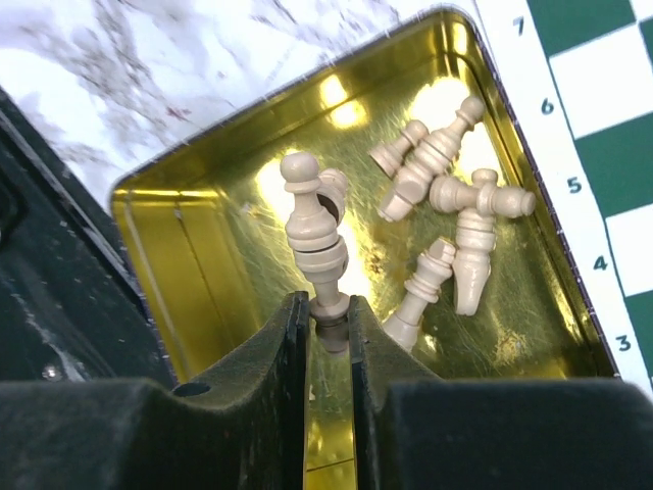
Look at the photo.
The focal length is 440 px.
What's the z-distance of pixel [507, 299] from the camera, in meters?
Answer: 0.200 meters.
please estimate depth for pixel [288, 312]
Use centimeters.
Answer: 12.2 centimeters.
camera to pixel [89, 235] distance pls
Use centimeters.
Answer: 27.9 centimeters.
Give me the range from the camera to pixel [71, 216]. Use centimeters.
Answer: 28.1 centimeters.
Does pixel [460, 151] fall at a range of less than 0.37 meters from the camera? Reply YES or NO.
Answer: YES.
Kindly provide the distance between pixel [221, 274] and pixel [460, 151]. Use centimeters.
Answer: 13.8 centimeters.
